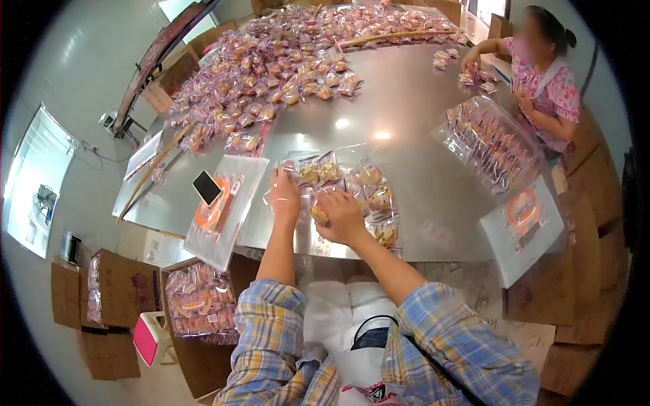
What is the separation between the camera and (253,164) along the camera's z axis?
28.58 inches

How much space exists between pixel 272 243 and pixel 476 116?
0.792 m

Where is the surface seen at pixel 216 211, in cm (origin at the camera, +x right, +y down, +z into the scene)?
(-36.4, 3.6, 66.4)

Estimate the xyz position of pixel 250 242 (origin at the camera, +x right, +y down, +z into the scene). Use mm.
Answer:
(-216, 127, 611)

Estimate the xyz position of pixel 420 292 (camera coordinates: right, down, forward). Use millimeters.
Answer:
(161, 147, 287)

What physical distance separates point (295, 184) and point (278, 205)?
2.82 inches

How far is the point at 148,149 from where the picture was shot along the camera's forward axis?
1.030 meters

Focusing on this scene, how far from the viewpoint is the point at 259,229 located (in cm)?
63.2

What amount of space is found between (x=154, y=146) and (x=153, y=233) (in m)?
0.909

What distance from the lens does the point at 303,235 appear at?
0.604m

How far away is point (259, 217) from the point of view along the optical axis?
25.23 inches

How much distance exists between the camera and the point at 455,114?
575 mm

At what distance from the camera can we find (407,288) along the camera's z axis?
0.335 m

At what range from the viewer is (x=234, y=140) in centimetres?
75.5

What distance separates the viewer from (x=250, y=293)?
1.009ft
